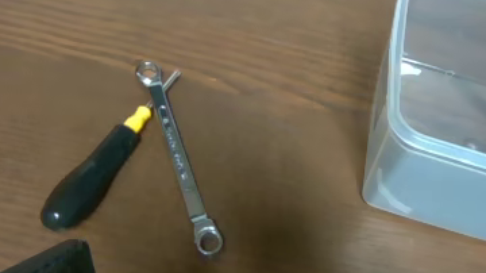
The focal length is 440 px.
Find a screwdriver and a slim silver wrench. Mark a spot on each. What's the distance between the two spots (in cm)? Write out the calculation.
Screwdriver: pixel (76, 197), depth ≈ 26.4 cm
Slim silver wrench: pixel (208, 235), depth ≈ 27.6 cm
Offset across the image ≈ 8.2 cm
Depth offset = 27.6 − 26.4 = 1.2 cm
Distance = √(offset across the image² + depth offset²) = √(8.2² + 1.2²) = 8.3 cm
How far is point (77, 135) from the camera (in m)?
0.313
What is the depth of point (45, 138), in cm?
30.8
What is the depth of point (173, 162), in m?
0.304
